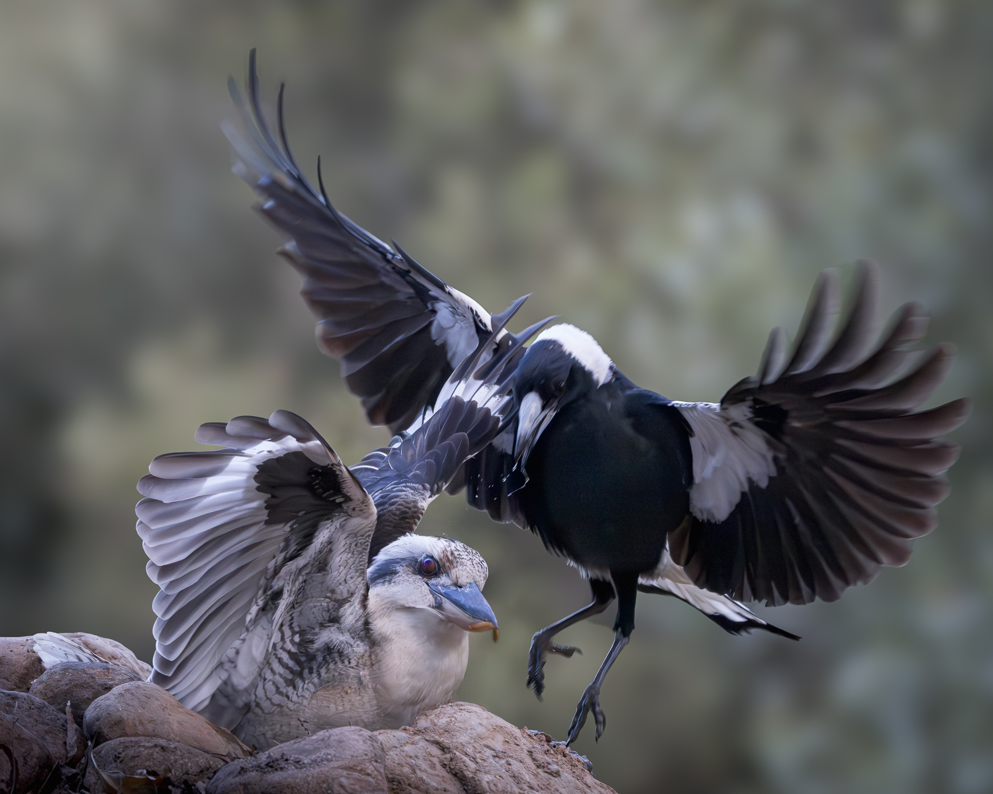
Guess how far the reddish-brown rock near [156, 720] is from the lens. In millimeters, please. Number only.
755
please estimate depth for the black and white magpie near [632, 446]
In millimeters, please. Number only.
910
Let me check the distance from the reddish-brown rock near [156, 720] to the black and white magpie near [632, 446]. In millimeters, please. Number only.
393
